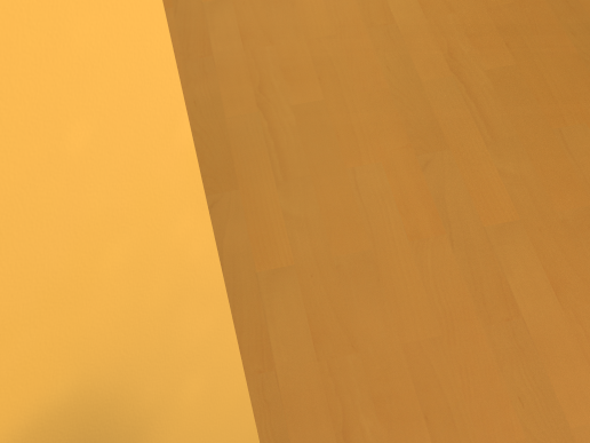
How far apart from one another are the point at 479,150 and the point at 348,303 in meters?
0.42

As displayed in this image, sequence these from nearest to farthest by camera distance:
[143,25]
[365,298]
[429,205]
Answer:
[143,25] → [365,298] → [429,205]

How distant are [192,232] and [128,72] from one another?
22cm

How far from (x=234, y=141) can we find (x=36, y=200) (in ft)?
3.65

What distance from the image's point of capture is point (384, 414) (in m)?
1.47

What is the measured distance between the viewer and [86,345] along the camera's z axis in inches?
36.8

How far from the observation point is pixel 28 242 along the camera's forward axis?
0.81 metres

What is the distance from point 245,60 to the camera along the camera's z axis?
207cm

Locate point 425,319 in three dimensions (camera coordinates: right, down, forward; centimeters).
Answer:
(20, 15, 158)

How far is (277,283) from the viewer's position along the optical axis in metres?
1.66

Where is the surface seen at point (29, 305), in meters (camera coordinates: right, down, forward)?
(-0.22, 0.07, 0.84)

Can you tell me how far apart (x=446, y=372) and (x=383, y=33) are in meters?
0.85

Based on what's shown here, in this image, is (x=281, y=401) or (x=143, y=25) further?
(x=281, y=401)

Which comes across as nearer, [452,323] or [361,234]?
[452,323]

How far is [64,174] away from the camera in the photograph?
820 mm

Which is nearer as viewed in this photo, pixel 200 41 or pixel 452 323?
pixel 452 323

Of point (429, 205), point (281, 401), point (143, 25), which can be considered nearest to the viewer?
point (143, 25)

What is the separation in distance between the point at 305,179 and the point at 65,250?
3.24 feet

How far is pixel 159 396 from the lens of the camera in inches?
42.5

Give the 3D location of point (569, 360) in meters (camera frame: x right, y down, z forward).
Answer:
(0.41, 0.21, 1.50)

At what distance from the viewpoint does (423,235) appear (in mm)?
1700

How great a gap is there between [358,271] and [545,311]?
12.1 inches

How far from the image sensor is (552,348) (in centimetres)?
152
